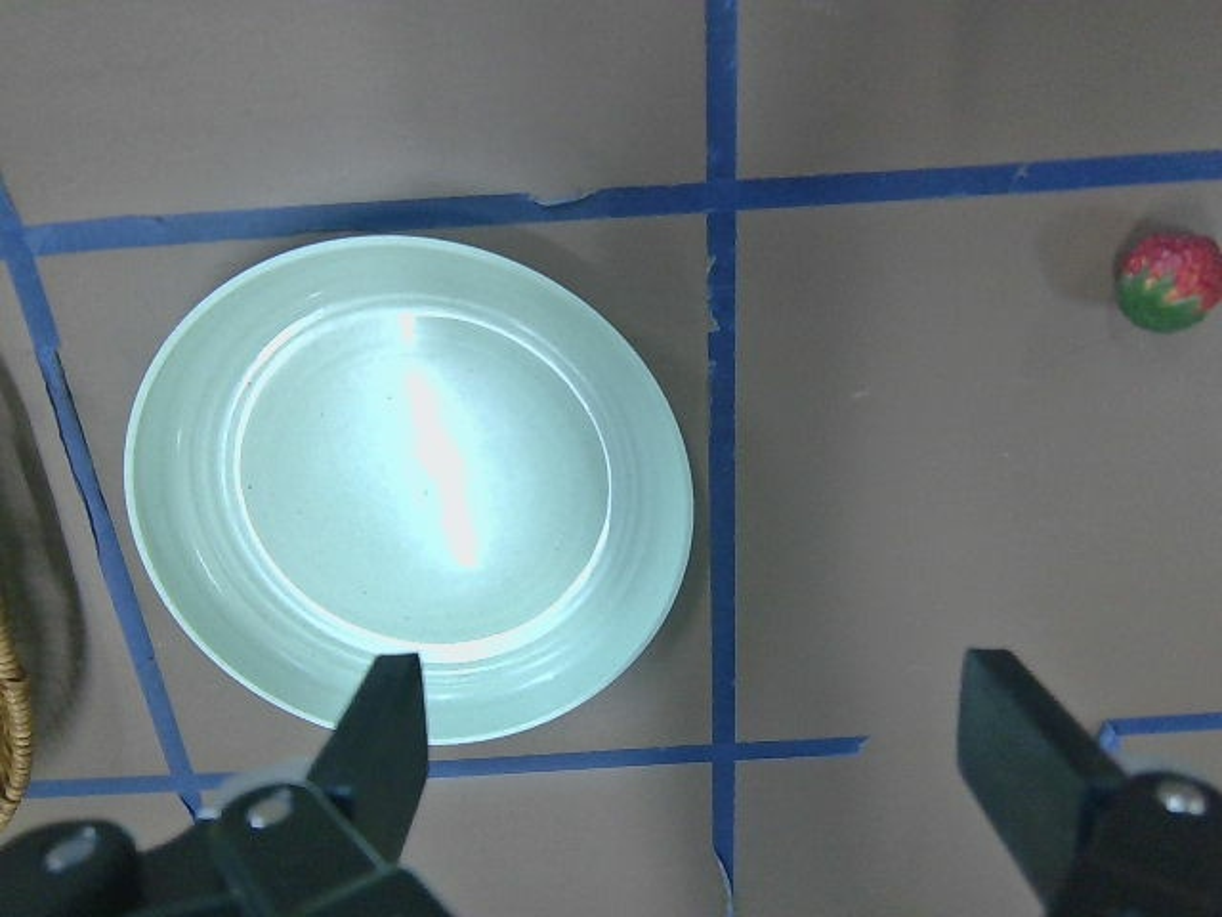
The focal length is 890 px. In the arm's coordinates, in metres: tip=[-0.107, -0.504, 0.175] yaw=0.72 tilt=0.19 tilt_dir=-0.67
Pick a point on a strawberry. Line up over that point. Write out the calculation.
Strawberry: at (1169, 281)
Where the gripper would land: (653, 399)
Gap right in the image ≈ 0.165 m
Gap up in the image ≈ 0.036 m
Image right, in the arm's axes = (cos(yaw), sin(yaw)) = (cos(0.72), sin(0.72)) = (0.752, 0.659)
Image up, in the arm's axes = (-sin(yaw), cos(yaw)) = (-0.659, 0.752)
Move = gap right × image right + gap up × image up = 0.165 × (0.752, 0.659) + 0.036 × (-0.659, 0.752) = (0.100, 0.136) m
New position = tip + move = (-0.107, -0.504) + (0.100, 0.136) = (-0.007, -0.368) m
Distance to move = √(0.100² + 0.136²) = 0.169 m
Already lined up (within 0.02 m)? 0.169 ≥ 0.02, so no
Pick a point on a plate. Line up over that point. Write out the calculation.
Plate: at (650, 554)
Where the gripper would land: (653, 399)
Gap right in the image ≈ -0.002 m
Gap up in the image ≈ -0.063 m
Image right, in the arm's axes = (cos(yaw), sin(yaw)) = (cos(0.72), sin(0.72)) = (0.752, 0.659)
Image up, in the arm's axes = (-sin(yaw), cos(yaw)) = (-0.659, 0.752)
Move = gap right × image right + gap up × image up = -0.002 × (0.752, 0.659) + (-0.063) × (-0.659, 0.752) = (0.040, -0.049) m
New position = tip + move = (-0.107, -0.504) + (0.040, -0.049) = (-0.067, -0.553) m
Distance to move = √(0.040² + (-0.049)²) = 0.063 m
Already lined up (within 0.02 m)? 0.063 ≥ 0.02, so no
